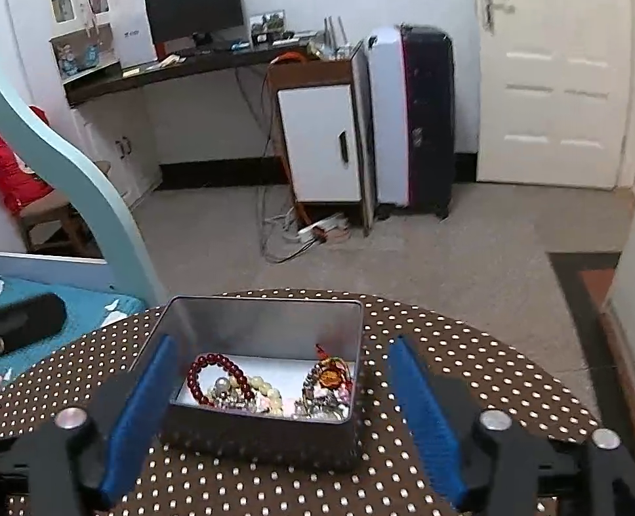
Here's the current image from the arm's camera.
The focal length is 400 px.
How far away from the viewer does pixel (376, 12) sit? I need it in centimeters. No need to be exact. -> 167 cm
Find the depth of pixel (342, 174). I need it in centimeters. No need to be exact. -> 156 cm
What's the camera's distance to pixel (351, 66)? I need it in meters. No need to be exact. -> 1.29 m
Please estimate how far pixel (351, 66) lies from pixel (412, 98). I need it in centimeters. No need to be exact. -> 30 cm
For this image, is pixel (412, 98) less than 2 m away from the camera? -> Yes
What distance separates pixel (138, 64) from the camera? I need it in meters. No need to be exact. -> 1.93 m
